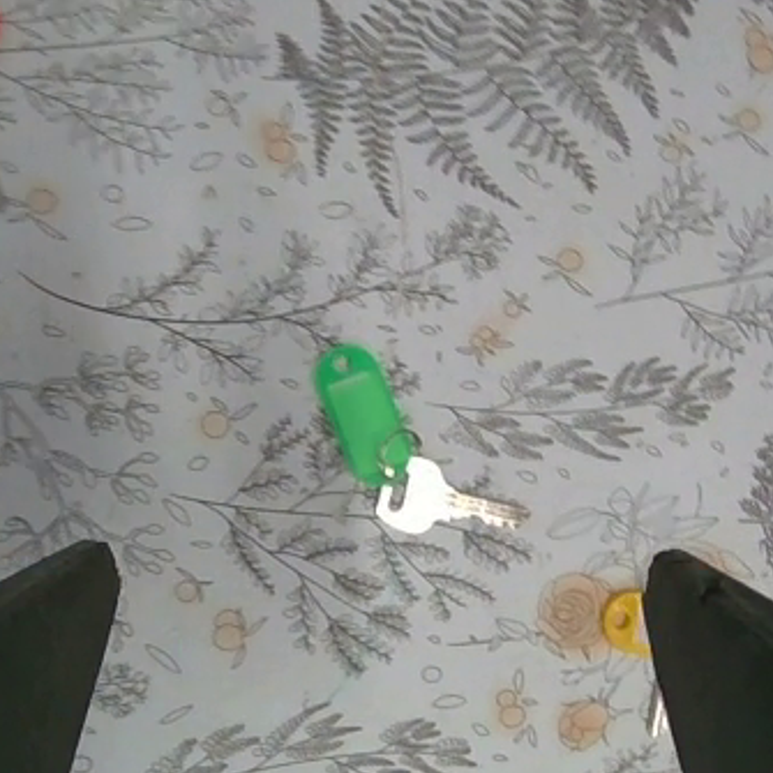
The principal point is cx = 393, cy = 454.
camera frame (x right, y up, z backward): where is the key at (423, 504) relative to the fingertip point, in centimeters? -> [1.5, 0.1, -15.3]
